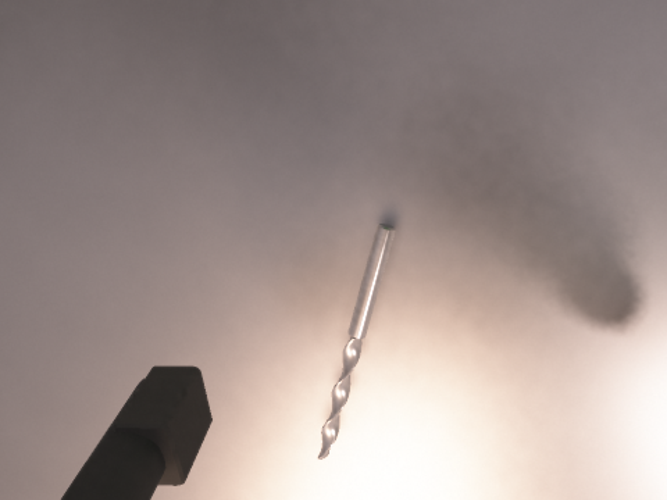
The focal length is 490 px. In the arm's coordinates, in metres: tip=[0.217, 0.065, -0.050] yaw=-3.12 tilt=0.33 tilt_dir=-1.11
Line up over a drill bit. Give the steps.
Drill bit: pixel (357, 329)
Where the gripper would land: (453, 341)
Offset right in the picture ≈ -0.025 m
Offset up in the picture ≈ 0.004 m
Picture right, in the arm's axes = (cos(yaw), sin(yaw)) = (cos(-3.12), sin(-3.12)) = (-1.000, -0.022)
Picture up, in the arm's axes = (-sin(yaw), cos(yaw)) = (0.022, -1.000)
Move = offset right * picture right + offset up * picture up = -0.025 * (-1.000, -0.022) + 0.004 * (0.022, -1.000) = (0.025, -0.003) m
New position = tip + move = (0.217, 0.065) + (0.025, -0.003) = (0.242, 0.062) m
Length of the move = sqrt(0.025^2 + (-0.003)^2) = 0.025 m
Already lined up (within 0.02 m)? 0.025 >= 0.02, so no
